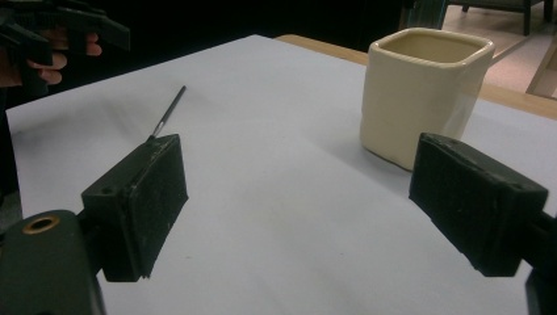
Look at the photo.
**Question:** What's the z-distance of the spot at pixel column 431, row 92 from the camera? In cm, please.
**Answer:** Its depth is about 22.2 cm.

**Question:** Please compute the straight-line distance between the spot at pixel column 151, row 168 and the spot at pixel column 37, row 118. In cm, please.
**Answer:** Straight line: 48.3 cm.

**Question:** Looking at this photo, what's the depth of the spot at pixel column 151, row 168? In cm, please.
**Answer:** Around 7.8 cm.

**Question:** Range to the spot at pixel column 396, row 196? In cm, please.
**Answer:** Roughly 25.3 cm.

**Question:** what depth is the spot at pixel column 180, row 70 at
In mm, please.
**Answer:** Maybe 537 mm.

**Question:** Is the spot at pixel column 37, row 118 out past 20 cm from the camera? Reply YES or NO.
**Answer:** YES.

